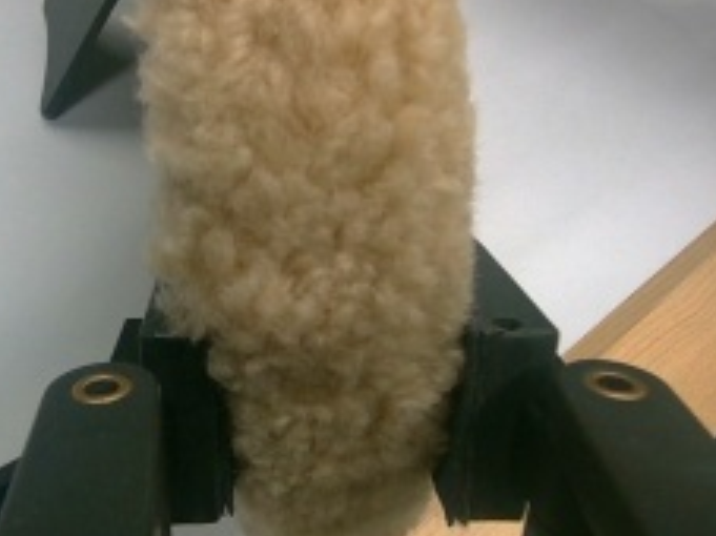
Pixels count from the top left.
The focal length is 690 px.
Operator: Point (212,487) — depth in cm? No need to be exact.
Robot: around 9cm
Operator: Which is nearest the camera out of point (559,80) and point (405,496)?
Robot: point (405,496)
Operator: the depth at point (525,228) in cm? No need to be exact.
Robot: around 23cm
Operator: Point (64,23) vs point (162,357): is the first one nearer the camera?
Robot: nope
